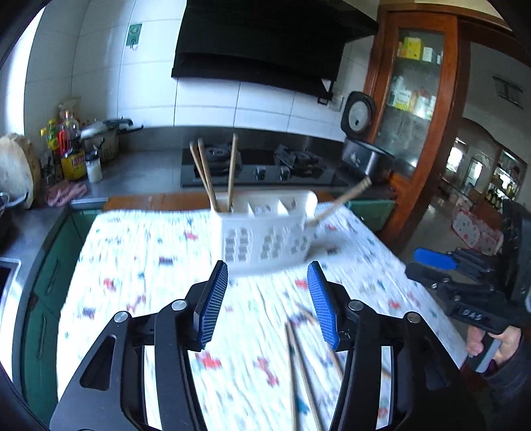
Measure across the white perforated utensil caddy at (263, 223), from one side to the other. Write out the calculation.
Real size ≈ 15.0 cm
Edges: (263, 191), (265, 271)
Size in pixels = √((265 - 263)² + (271 - 191)²) = 80 px
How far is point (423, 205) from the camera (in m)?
1.00
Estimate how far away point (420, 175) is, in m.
0.89
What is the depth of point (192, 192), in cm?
61.6
